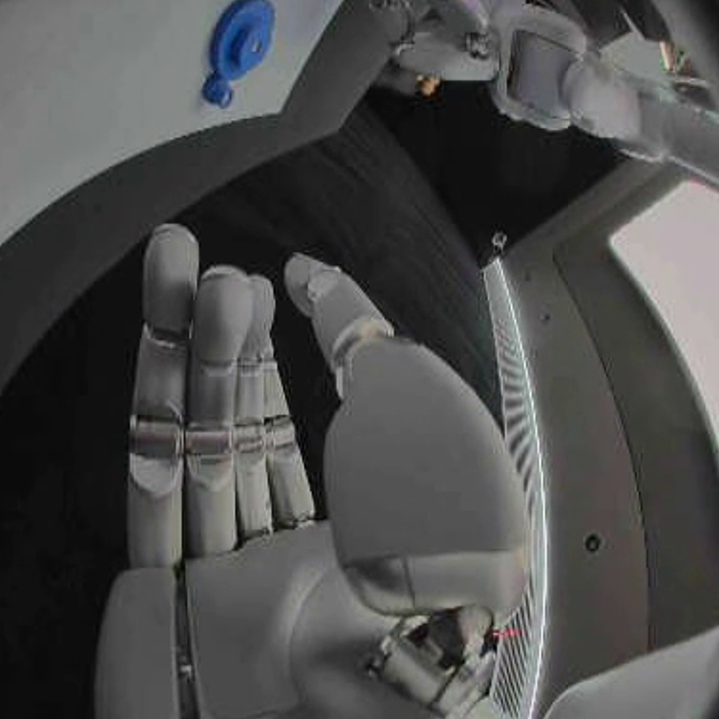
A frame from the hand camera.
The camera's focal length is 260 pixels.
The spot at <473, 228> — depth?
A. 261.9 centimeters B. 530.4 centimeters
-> A.
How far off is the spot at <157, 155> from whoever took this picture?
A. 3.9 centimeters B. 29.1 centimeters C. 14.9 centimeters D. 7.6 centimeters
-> C.
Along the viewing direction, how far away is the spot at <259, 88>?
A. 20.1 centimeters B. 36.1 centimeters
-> A.
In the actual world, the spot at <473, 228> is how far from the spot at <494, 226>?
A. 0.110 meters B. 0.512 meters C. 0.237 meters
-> C.
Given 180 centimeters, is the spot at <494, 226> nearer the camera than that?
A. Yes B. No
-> B.
